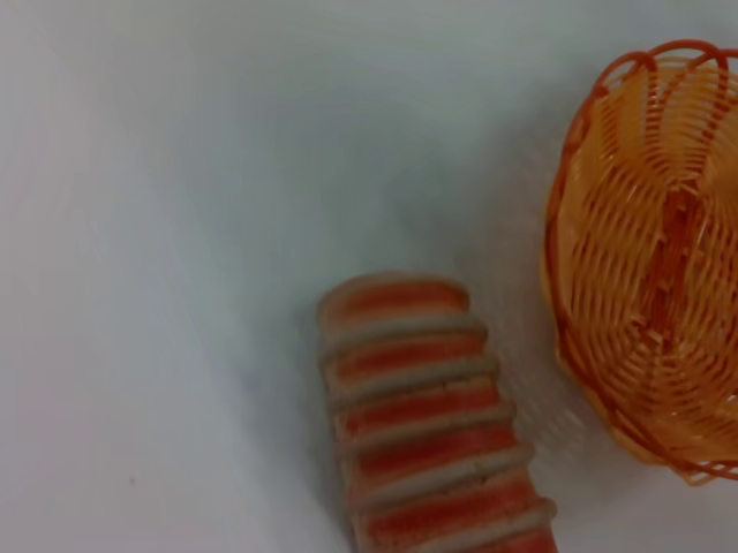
[INFO] the surface at column 669, row 287 → the surface at column 441, row 464 length: 0.132 m.
[INFO] sensor-to-surface at column 441, row 464 distance: 0.205 m.
[INFO] distance camera to the surface at column 669, row 287: 0.278 m.
[INFO] distance between the surface at column 396, row 142 and the surface at column 34, row 413: 0.168 m.
[INFO] line length the surface at column 210, row 304 to the surface at column 655, row 383: 0.166 m.
[INFO] depth of the surface at column 655, row 383: 0.264 m.
